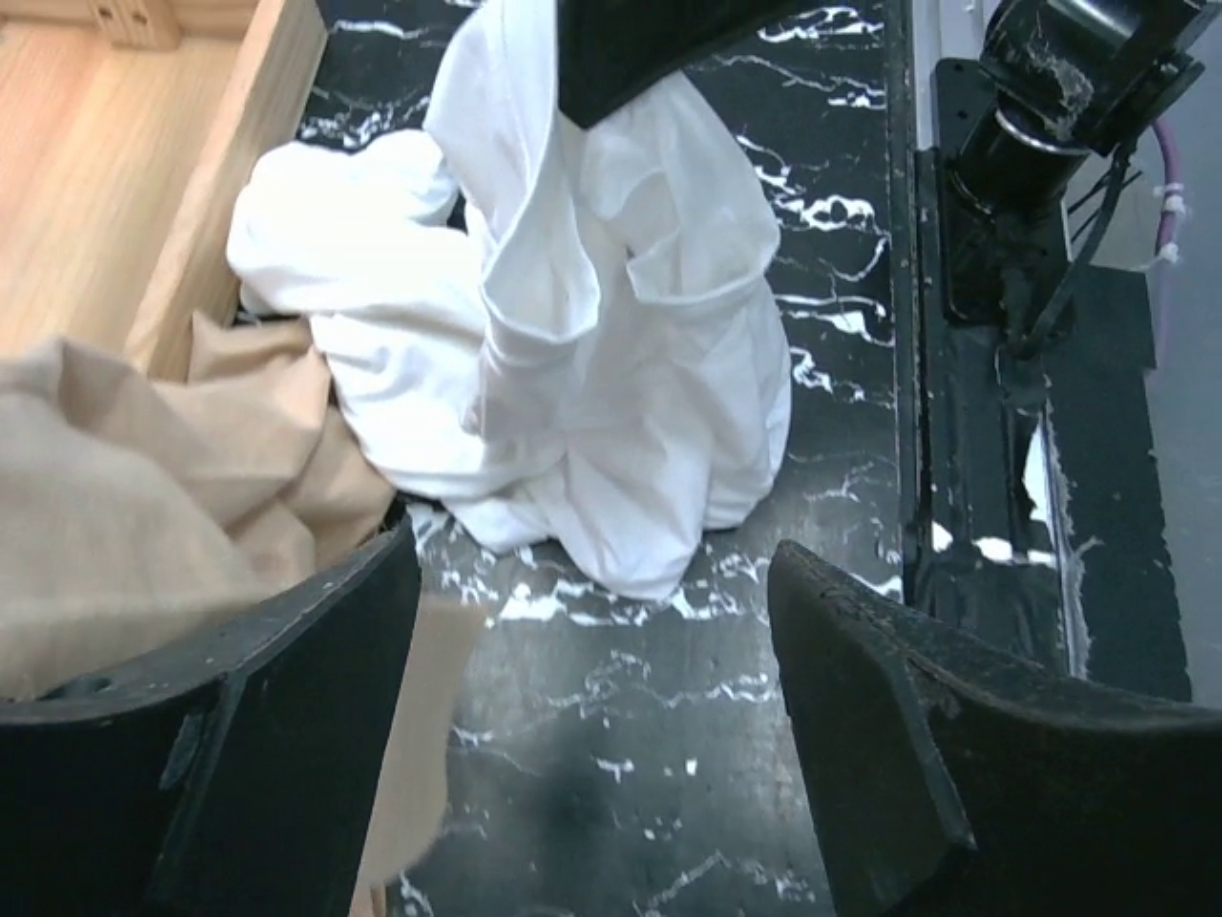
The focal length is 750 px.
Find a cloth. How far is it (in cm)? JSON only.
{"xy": [579, 258], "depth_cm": 19.6}
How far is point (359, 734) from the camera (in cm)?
11.6
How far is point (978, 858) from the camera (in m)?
0.068
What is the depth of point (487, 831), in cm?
32.8
